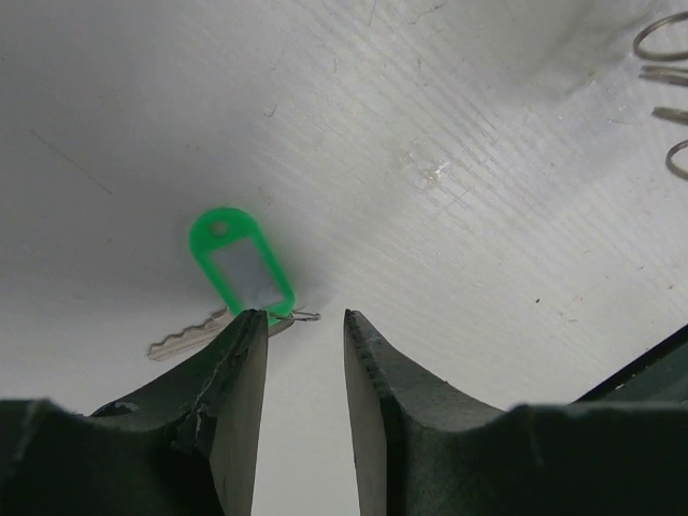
**If I'm looking through this camera, how far away is pixel (270, 152)? A rough figure will do.**
It's about 13 cm away.

**Is the distance from the camera to pixel (82, 141) smaller than the distance from the camera to pixel (630, 252)? (yes/no)**
Yes.

**Pixel (201, 244) from pixel (348, 52), distance? A rough figure will do.**
Around 7 cm.

